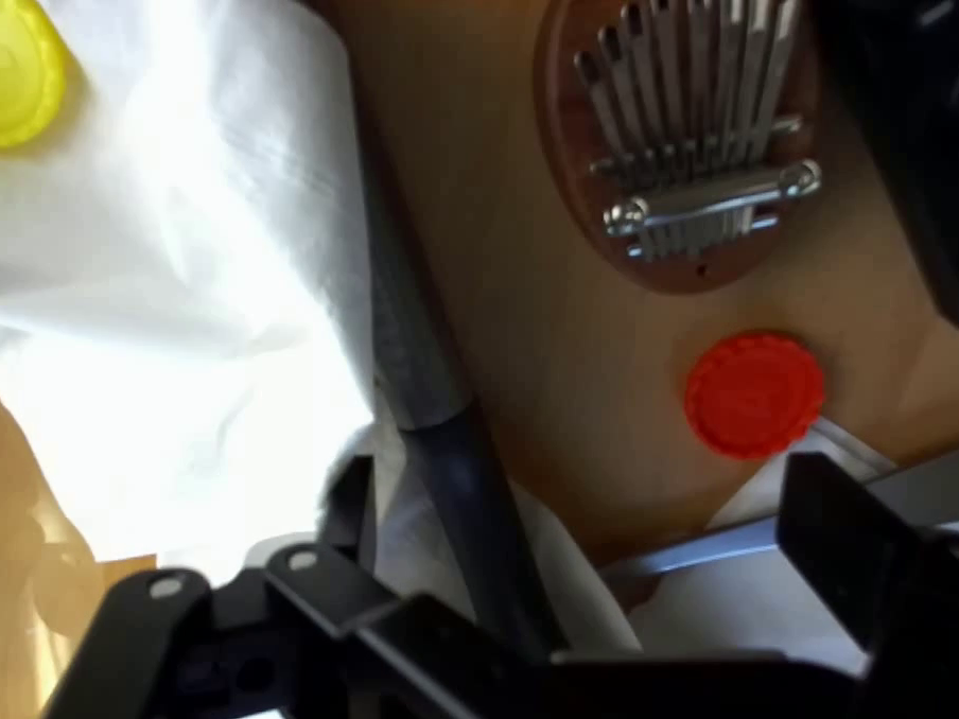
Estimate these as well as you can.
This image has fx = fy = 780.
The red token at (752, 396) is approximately 0.03 metres in width.
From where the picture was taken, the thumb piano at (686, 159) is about 0.15 metres away.
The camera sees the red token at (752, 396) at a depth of 0.19 metres.
